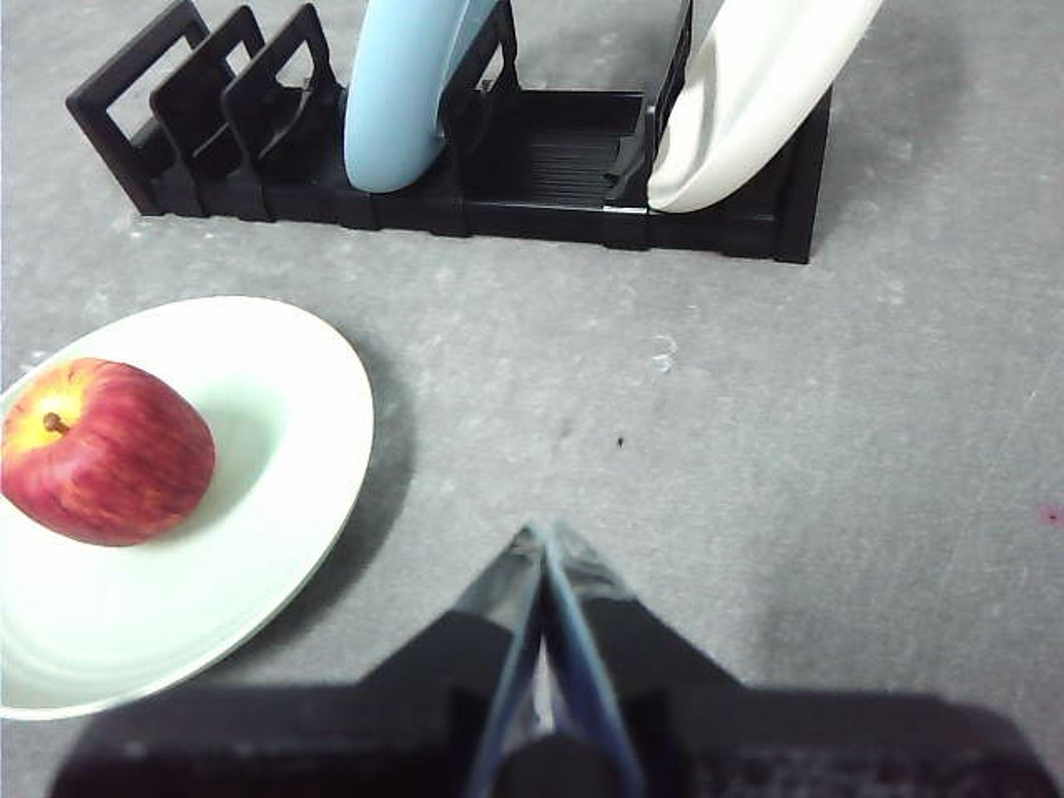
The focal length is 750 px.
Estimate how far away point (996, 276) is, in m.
0.34
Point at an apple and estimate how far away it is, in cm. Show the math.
Pixel: (108, 456)
Edge pixels: (61, 532), (150, 374)
Size in pixels = sqrt((150 - 61)^2 + (532 - 374)^2) = 181 px
Physical size: about 6.6 cm
Depth = focal length * physical size / size in pixels = 750 * 6.6 / 181 = 27.3 cm
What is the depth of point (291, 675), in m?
0.28
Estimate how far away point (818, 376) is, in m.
0.33
